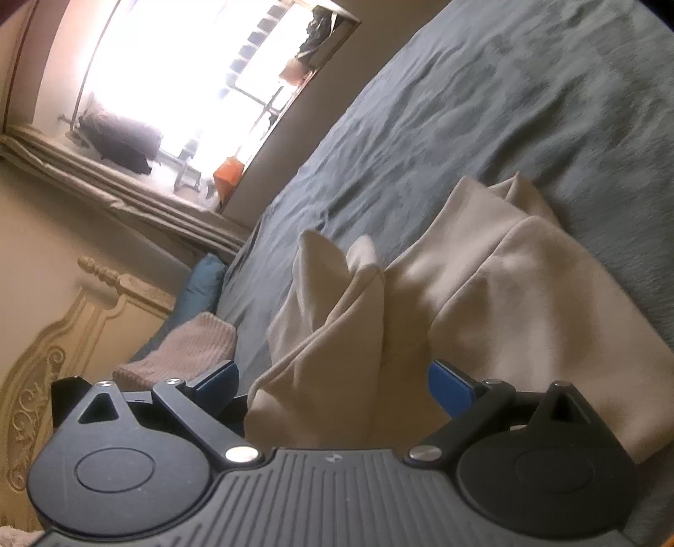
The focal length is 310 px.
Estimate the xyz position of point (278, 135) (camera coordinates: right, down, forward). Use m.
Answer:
(-0.313, -0.841, 1.576)

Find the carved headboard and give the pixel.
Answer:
(62, 357)

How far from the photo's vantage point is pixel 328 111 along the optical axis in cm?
146.6

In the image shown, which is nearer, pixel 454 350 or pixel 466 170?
pixel 454 350

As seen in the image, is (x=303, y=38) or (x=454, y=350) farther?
(x=303, y=38)

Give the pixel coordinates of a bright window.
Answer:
(190,84)

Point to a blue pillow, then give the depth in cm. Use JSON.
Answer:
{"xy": [206, 277], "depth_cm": 128.8}

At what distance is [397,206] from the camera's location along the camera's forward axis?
1.204 ft

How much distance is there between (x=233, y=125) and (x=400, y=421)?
253.7 cm

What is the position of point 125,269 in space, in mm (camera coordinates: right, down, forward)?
(-1268, -104, 1593)

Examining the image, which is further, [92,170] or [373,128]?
[92,170]

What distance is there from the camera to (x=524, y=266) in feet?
0.527

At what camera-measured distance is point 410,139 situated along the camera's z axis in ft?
1.350

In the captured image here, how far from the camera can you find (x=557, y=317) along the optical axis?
5.35 inches

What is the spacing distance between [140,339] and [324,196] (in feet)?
4.467

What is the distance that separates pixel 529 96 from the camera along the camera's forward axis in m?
0.229

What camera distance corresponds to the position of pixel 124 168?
1.741 metres

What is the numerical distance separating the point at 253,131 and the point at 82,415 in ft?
8.191

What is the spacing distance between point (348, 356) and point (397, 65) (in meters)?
0.807

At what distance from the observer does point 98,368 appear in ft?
3.780
